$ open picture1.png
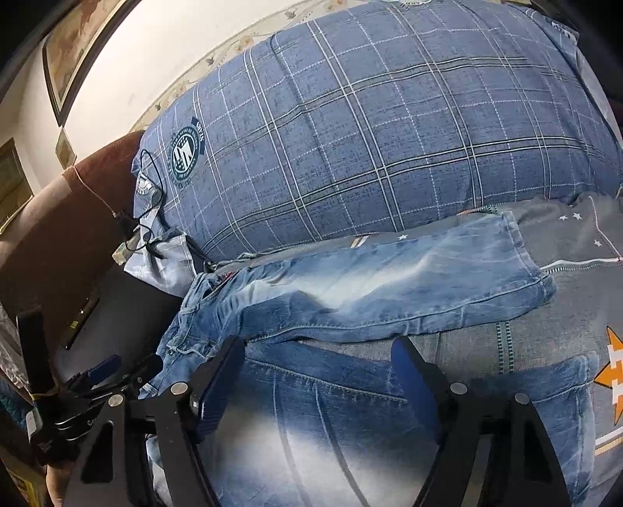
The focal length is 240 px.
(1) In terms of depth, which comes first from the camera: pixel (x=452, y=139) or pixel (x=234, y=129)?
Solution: pixel (x=452, y=139)
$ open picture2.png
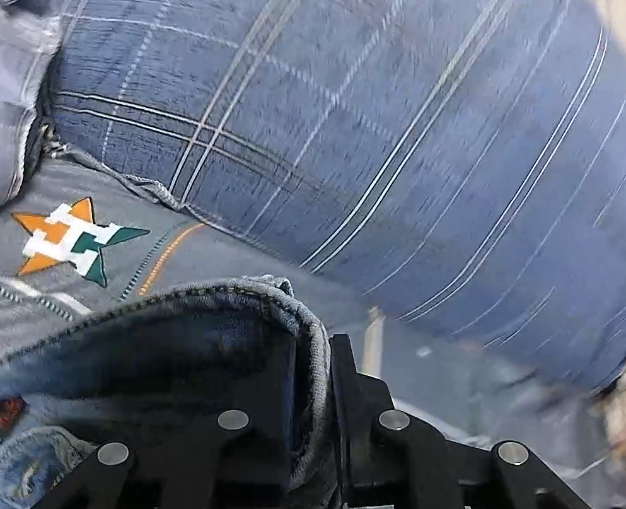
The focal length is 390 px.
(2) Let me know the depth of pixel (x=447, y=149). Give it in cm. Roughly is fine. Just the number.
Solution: 33
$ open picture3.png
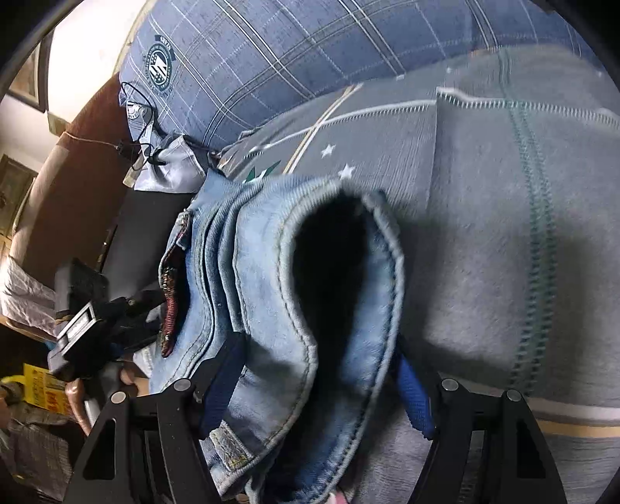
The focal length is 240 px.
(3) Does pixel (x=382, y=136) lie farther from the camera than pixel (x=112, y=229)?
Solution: No.
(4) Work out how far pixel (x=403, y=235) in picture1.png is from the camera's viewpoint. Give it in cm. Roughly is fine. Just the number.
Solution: 37
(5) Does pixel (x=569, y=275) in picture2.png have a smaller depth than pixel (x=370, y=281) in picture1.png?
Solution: No.
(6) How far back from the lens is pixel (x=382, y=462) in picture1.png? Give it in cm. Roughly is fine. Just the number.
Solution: 14
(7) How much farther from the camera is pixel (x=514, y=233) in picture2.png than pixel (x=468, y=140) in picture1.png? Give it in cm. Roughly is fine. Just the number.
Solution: 12
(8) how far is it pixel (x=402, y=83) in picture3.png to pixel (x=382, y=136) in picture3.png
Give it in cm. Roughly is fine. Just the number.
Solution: 12
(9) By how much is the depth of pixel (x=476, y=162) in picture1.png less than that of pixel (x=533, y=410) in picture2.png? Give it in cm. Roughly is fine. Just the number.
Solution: 19
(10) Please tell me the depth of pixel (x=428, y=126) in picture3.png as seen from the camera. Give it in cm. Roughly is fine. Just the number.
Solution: 14
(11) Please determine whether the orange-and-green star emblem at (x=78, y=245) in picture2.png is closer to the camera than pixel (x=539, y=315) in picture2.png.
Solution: Yes.
